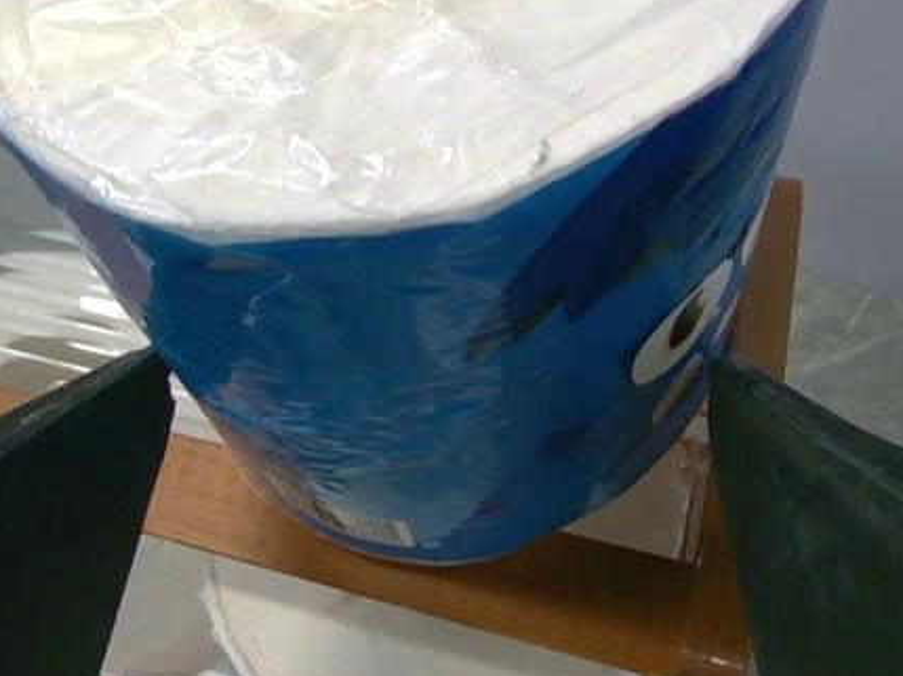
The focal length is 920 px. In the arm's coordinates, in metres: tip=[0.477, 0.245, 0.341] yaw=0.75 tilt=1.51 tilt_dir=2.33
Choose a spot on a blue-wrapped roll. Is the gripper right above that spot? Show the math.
Blue-wrapped roll: at (400, 182)
Spot straight below the gripper: (431, 375)
Error right in the image ≈ 0.008 m (measured parallel to the ground, though from here the point appears left of the landing spot)
Error up in the image ≈ -0.021 m (measured parallel to the ground, though from here the point appears above the landing spot)
Image right, in the arm's axes = (cos(yaw), sin(yaw)) = (cos(0.75), sin(0.75)) = (0.732, 0.682)
Image up, in the arm's axes = (-sin(yaw), cos(yaw)) = (-0.682, 0.732)
Move = error right × image right + error up × image up = 0.008 × (0.732, 0.682) + (-0.021) × (-0.682, 0.732) = (0.020, -0.010) m
Goal = tip + move = (0.477, 0.245) + (0.020, -0.010) = (0.497, 0.235) m
Length of the move = √(0.020² + (-0.010)²) = 0.022 m
Lined up (within 0.02 m)? 0.022 ≥ 0.02, so no
